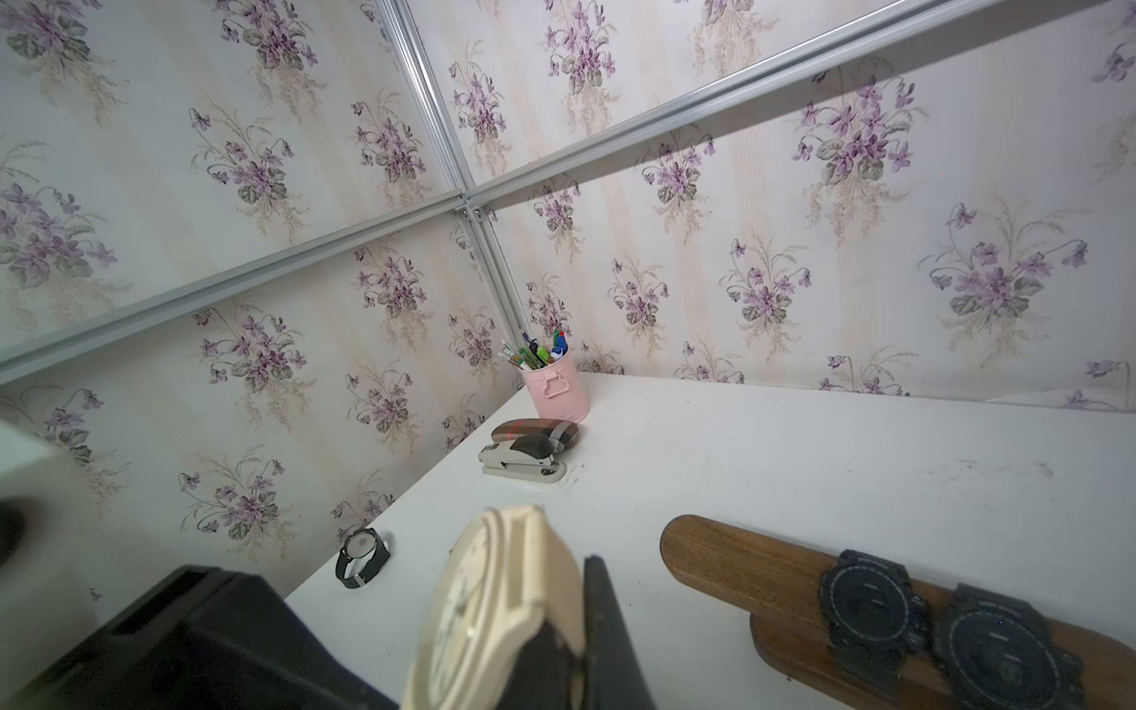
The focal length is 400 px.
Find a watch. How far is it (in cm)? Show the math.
Position in the image: (873, 610)
Edge pixels: (837, 665), (904, 567)
Size in the image = √((904 − 837)² + (665 − 567)²) = 119 px
Actual size ≈ 6.7 cm
Distance from the camera = focal length × actual size ÷ size in the image = 400 × 6.7 ÷ 119 = 22.5 cm
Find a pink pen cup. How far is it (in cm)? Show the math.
Position in the image: (558, 393)
Edge pixels: (533, 403), (581, 384)
Size in the image = √((581 − 533)² + (403 − 384)²) = 52 px
Actual size ≈ 8.5 cm
Distance from the camera = focal length × actual size ÷ size in the image = 400 × 8.5 ÷ 52 = 65.4 cm
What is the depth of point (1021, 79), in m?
0.36
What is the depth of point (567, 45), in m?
0.59
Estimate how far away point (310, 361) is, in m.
0.64
